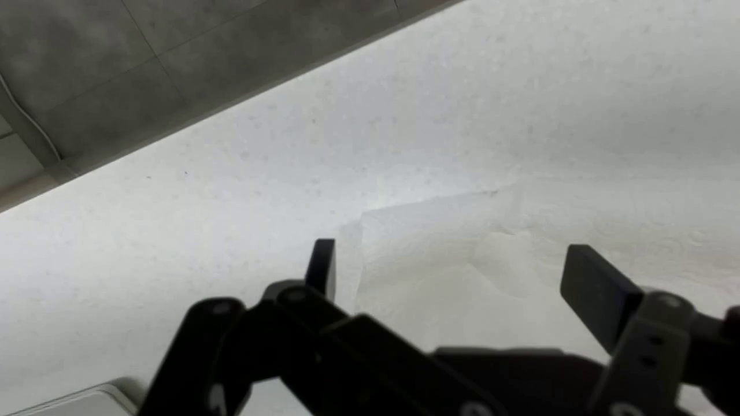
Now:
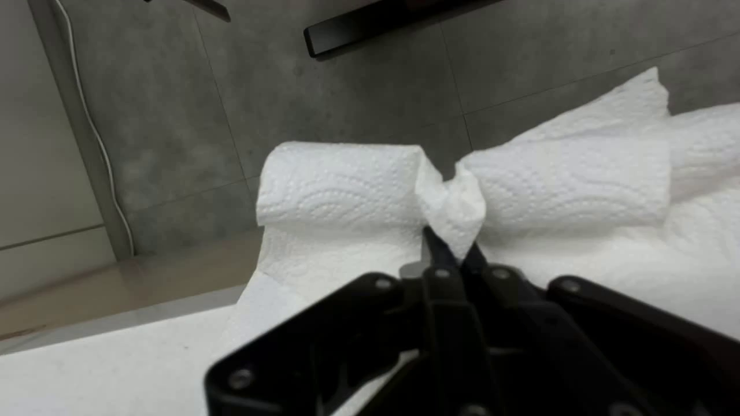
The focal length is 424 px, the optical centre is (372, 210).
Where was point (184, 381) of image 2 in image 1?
[154, 206]
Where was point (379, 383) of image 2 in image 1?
moved
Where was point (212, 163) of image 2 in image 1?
[113, 43]
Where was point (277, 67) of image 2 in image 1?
out of view
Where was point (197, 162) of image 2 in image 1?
[95, 45]
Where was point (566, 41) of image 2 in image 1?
out of view
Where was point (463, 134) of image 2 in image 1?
out of view
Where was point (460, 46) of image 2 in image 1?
out of view
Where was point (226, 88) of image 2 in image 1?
out of view
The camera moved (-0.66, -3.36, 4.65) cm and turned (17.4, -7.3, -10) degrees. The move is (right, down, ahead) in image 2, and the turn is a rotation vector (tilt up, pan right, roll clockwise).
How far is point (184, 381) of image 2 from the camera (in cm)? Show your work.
Match in image 1: (154, 206)
Lens distortion: small
With the camera's turn undone = (154, 206) rotated by (-17.4, 7.3, 10) degrees = (206, 301)
Shift in y = 301 - 381 = -80 px
Pixels from centre = 301 - 210 = 91 px
Depth = (focal length * move down - pixels from centre * move ahead) / shift = (424 * (-3.36) - 91 * 4.65) / (-80) = (-1424.64 - 423.15) / (-80) = -1847.79 / (-80) = 23.1 cm
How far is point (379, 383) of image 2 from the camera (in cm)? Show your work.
Match in image 1: it moved, so can't triangulate
Depth: about 11.8 cm
